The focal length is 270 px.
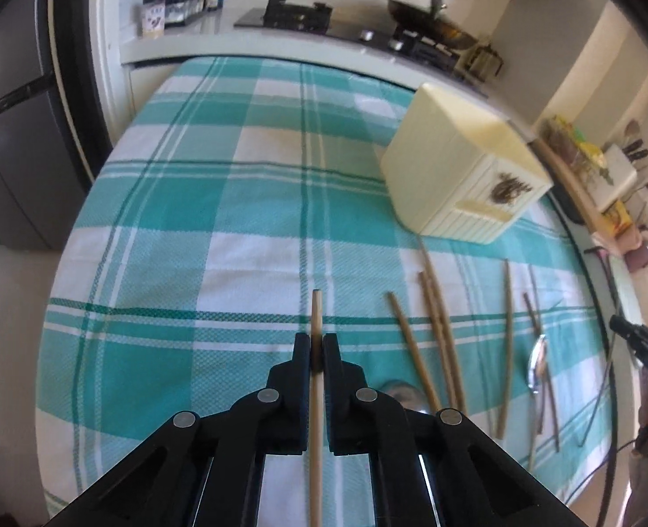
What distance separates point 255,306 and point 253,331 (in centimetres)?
1.9

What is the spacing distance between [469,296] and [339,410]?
243mm

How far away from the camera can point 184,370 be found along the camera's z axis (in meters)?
0.16

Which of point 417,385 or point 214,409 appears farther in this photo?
point 417,385

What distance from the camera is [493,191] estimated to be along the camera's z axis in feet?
0.73

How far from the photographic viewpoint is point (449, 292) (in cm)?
25.7

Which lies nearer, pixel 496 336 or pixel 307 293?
pixel 307 293

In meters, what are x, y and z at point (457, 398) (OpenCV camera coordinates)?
(0.120, 0.118, 0.200)

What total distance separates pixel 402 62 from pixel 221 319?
0.68m

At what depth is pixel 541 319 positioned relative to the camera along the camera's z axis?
284mm

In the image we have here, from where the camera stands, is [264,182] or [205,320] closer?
[205,320]

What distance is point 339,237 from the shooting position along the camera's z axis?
0.831ft

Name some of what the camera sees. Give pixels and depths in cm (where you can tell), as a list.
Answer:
- wooden chopstick (316, 404)
- cream ribbed utensil holder (461, 179): 21.1 cm

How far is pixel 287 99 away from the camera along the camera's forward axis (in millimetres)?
370

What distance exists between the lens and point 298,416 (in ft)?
0.23

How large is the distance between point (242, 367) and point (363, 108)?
0.43 m

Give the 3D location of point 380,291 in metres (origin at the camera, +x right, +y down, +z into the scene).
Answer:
(0.049, 0.024, 0.235)

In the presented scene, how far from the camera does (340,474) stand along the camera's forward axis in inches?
5.94
